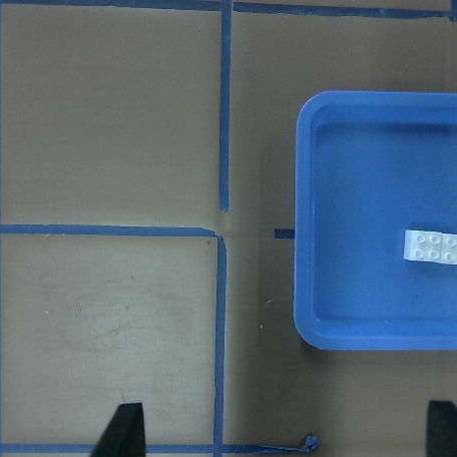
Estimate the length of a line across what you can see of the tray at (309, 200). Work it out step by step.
True size ≈ 25.9 cm
Opposite edges: (431, 93), (431, 349)
Apparent size = 349 - 93 = 256 px
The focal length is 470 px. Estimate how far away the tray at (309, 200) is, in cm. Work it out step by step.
Depth = focal length * true size / apparent size = 470 * 25.9 / 256 = 47.6 cm
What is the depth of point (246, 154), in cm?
48.7
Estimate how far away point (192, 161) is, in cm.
48.6
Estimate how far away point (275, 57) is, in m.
0.476
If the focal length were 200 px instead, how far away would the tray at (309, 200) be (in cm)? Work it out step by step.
Depth = focal length * true size / apparent size = 200 * 25.9 / 256 = 20.2 cm
